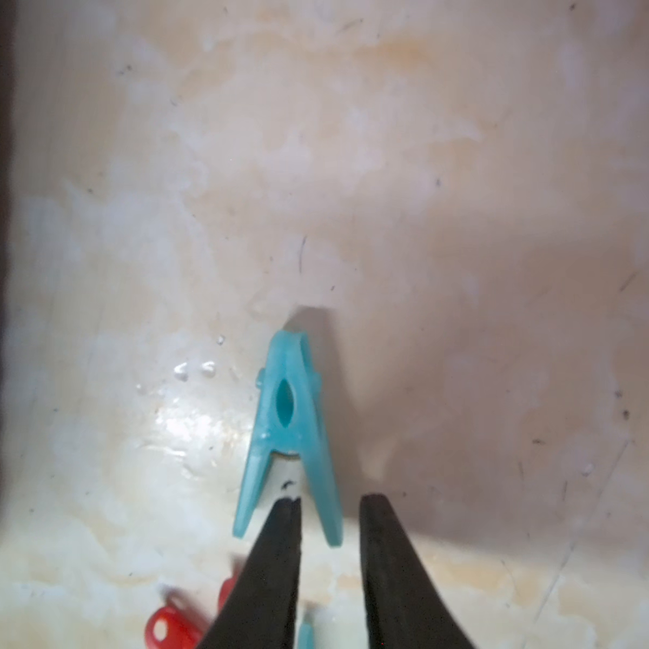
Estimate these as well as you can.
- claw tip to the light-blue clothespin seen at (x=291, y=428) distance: 2.8 cm
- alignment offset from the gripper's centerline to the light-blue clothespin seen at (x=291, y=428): 1.3 cm left and 2.2 cm up
